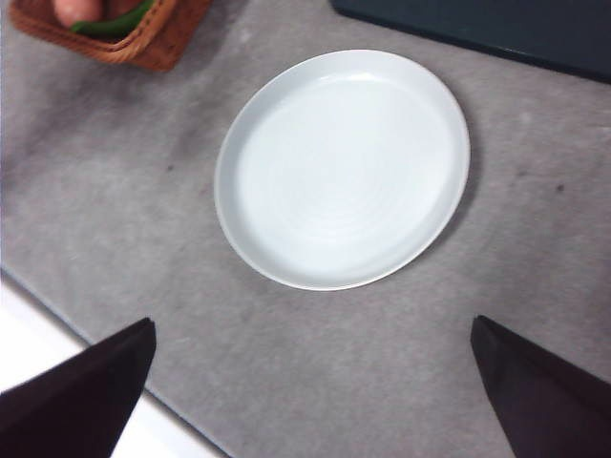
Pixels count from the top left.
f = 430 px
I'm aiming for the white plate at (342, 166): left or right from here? right
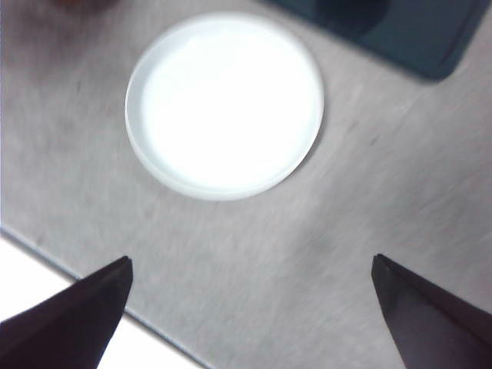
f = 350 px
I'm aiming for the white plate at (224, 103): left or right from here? left
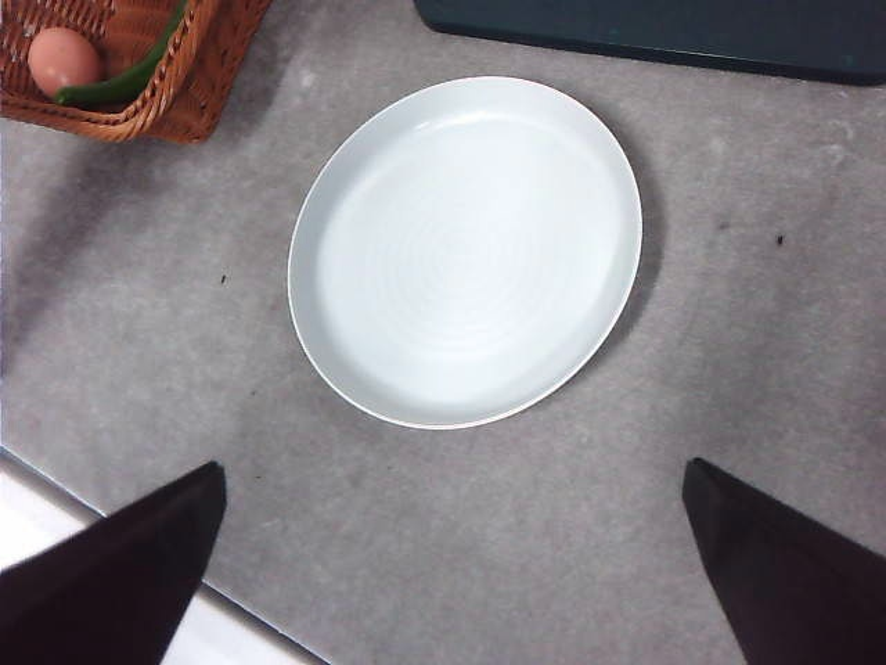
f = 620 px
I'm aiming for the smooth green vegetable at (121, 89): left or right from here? left
